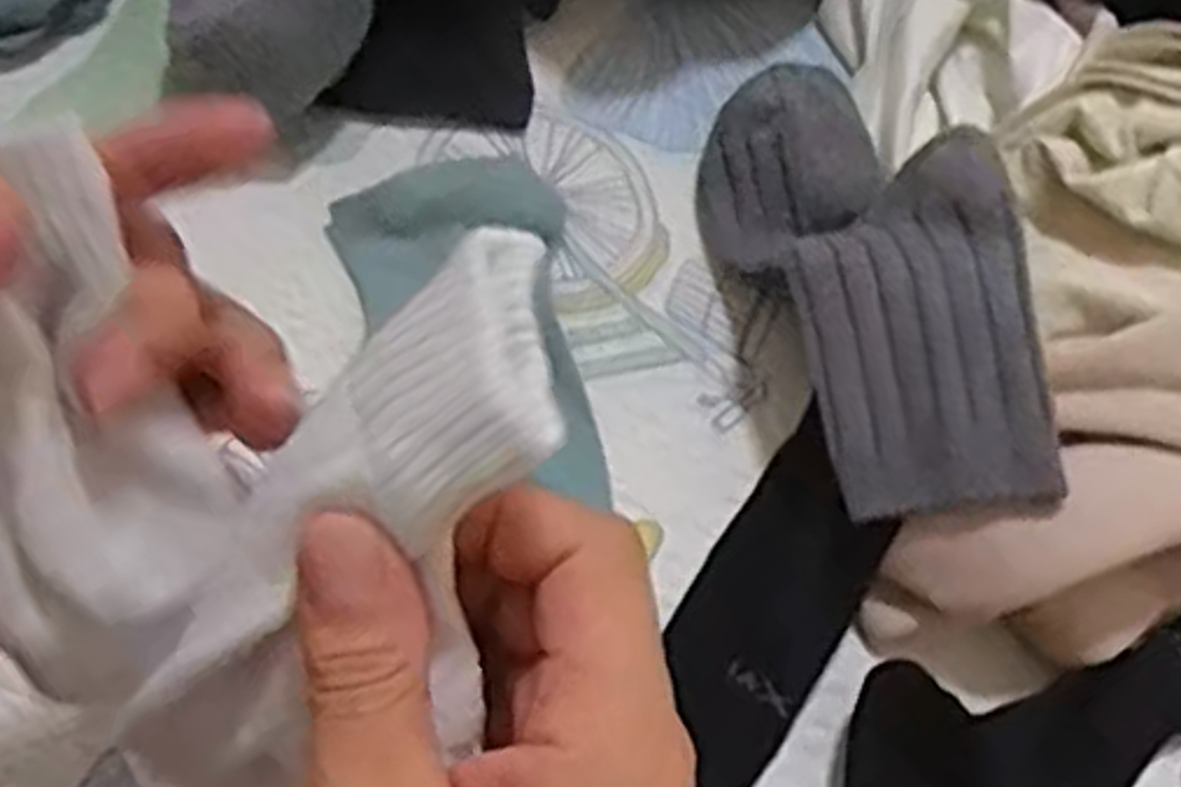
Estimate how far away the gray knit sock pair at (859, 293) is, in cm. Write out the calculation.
Edges: (815, 66), (897, 521)
Real size ~ 18.0 cm
Apparent size = sqrt((897 - 815)**2 + (521 - 66)**2) = 462 px
Focal length ~ 1340 px
Depth = focal length * real size / apparent size = 1340 * 18.0 / 462 = 52.2 cm
